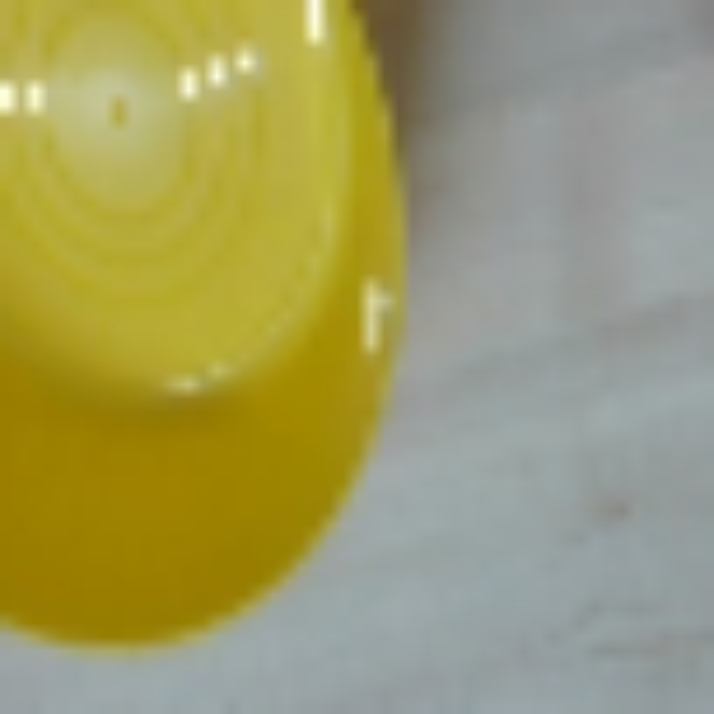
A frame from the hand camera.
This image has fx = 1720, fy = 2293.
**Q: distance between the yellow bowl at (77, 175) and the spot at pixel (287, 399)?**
Approx. 5.5 cm

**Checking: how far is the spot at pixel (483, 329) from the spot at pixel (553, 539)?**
Approx. 4.0 cm

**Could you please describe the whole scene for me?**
A glossy yellow round object, probably a bowl or dish, fills the left side of the view, with concentric rings and bright reflections on it. It rests on a pale grey surface with faint streaks like wood grain. The picture is quite blurry, and there is a brownish patch near the top edge.

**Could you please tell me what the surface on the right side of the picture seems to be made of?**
Pale, greyish wood, it seems

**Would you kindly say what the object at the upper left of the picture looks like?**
A shiny, rounded dish or bowl

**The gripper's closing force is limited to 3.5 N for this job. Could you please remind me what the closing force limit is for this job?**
3.5 N

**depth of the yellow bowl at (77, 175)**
Approx. 36.2 cm

